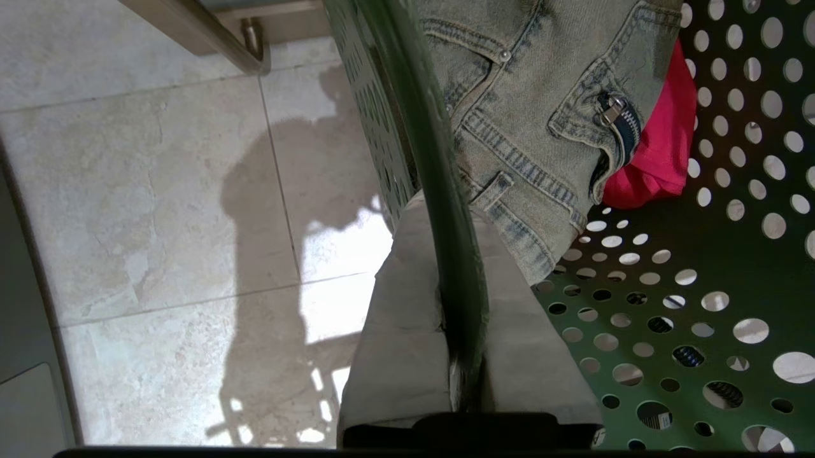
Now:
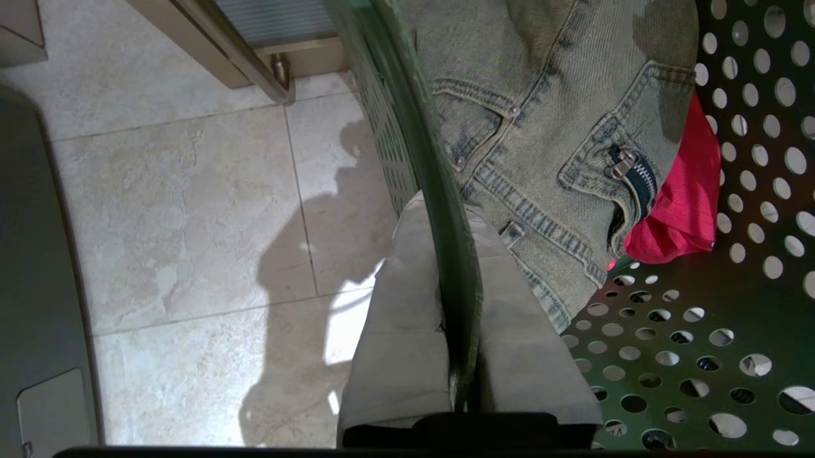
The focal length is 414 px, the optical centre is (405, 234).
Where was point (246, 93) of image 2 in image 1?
[214, 60]
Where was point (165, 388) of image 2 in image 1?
[143, 379]
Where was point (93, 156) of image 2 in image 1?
[43, 130]
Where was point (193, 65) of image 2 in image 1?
[153, 27]
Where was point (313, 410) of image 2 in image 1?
[299, 398]
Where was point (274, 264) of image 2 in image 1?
[253, 251]
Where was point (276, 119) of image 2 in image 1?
[250, 92]
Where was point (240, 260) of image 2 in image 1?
[217, 246]
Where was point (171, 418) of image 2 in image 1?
[151, 408]
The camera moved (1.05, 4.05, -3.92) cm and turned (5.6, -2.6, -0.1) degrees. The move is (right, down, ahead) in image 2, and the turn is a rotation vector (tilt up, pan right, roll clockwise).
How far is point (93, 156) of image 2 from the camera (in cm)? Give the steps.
Same point in image 1: (43, 130)
Lens distortion: small
Corrected for the turn = (43, 130) rotated by (-5.6, 2.6, 0.1) degrees = (81, 175)
Shift in y = 175 - 156 = 19 px
Pixels from centre = 175 - 234 = -59 px
Depth = (focal length * move down - pixels from centre * move ahead) / shift = (414 * 4.05 - (-59) * (-3.92)) / 19 = (1676.7 - 231.28) / 19 = 1445.42 / 19 = 76.1 cm
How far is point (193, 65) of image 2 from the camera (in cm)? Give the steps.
Same point in image 1: (153, 27)
Lens distortion: small
Corrected for the turn = (153, 27) rotated by (-5.6, 2.6, 0.1) degrees = (188, 79)
Shift in y = 79 - 65 = 14 px
Pixels from centre = 79 - 234 = -155 px
Depth = (focal length * move down - pixels from centre * move ahead) / shift = (414 * 4.05 - (-155) * (-3.92)) / 14 = (1676.7 - 607.6) / 14 = 1069.1 / 14 = 76.4 cm
